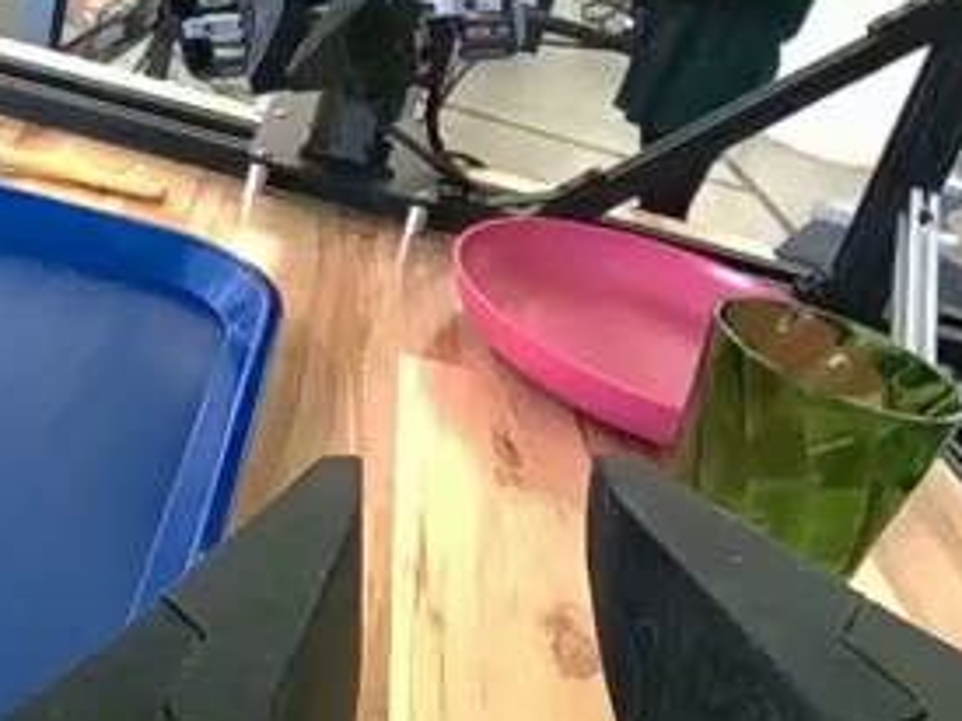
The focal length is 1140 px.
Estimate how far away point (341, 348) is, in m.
0.557
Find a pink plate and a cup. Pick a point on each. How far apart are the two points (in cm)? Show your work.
Pink plate: pixel (592, 299), depth ≈ 70.8 cm
Cup: pixel (823, 411), depth ≈ 36.7 cm
Difference across the image ≈ 4.3 cm
Depth difference = 70.8 - 36.7 = 34.1 cm
Straight-line distance = √(difference across the image² + depth difference²) = √(4.3² + 34.1²) = 34.4 cm
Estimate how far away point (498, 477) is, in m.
0.486
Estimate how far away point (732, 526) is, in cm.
8.8
